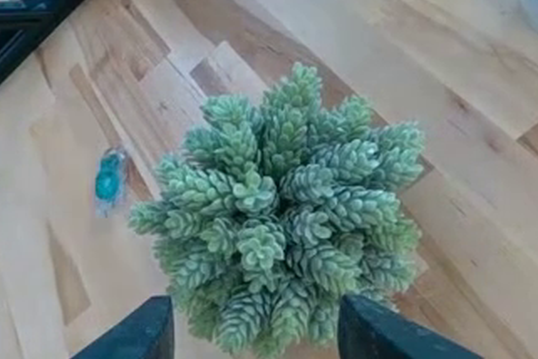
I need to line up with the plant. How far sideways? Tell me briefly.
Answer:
Roughly 2.4 cm to the right.
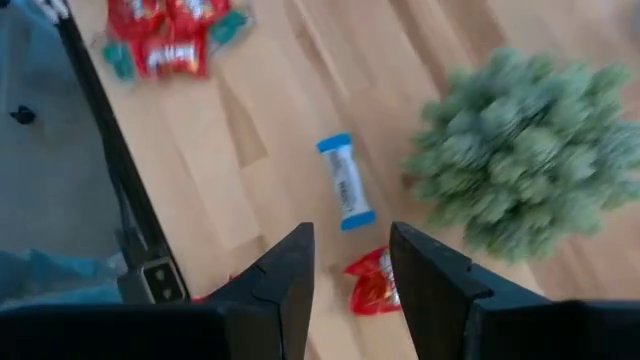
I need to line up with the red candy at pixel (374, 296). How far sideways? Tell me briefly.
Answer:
Roughly 3.4 cm to the right.
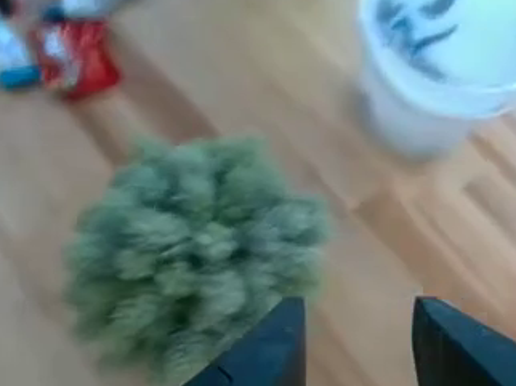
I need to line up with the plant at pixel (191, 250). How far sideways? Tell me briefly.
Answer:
Roughly 7.4 cm to the left.
